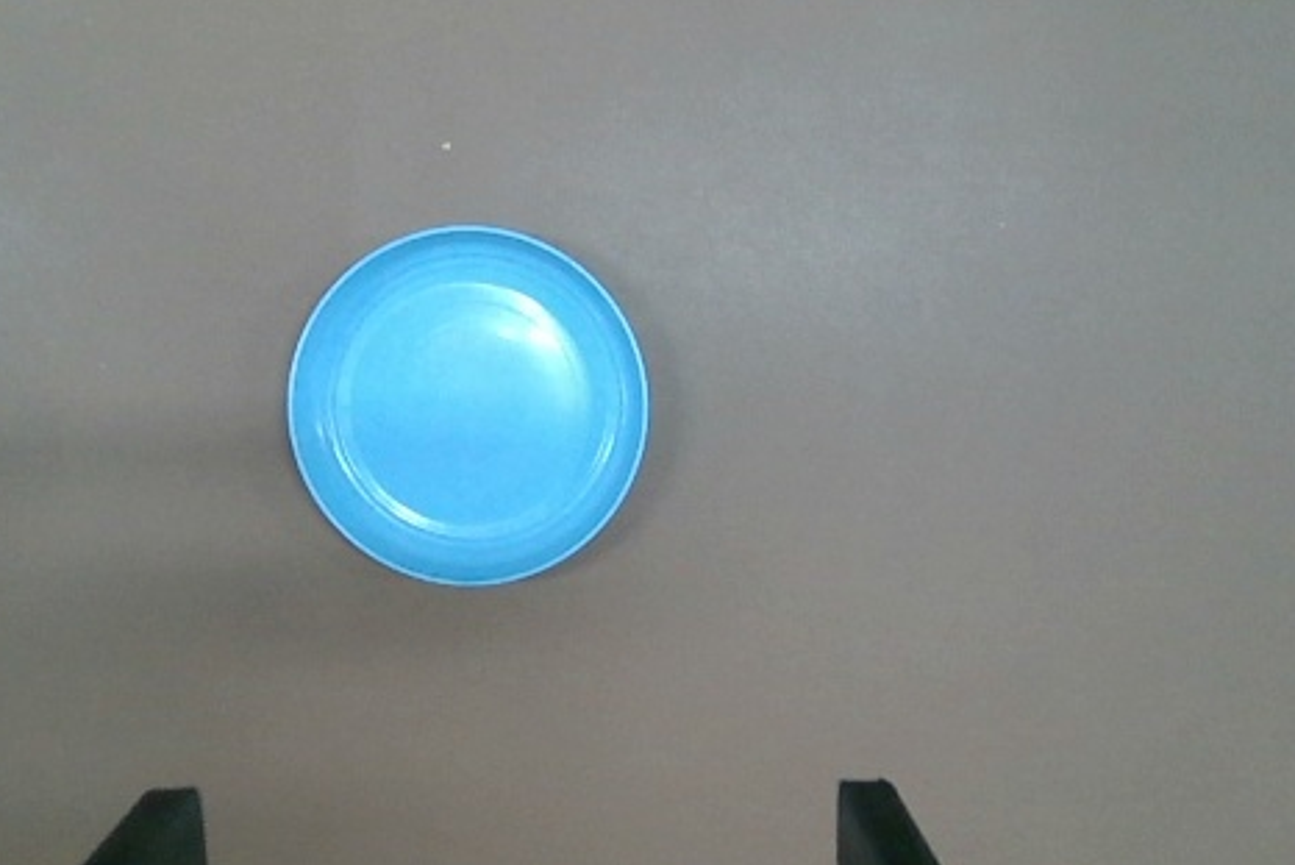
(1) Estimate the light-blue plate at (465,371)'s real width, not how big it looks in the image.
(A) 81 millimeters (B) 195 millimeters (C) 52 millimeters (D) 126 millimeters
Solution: B
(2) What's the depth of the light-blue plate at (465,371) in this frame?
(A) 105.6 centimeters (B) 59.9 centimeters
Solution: B
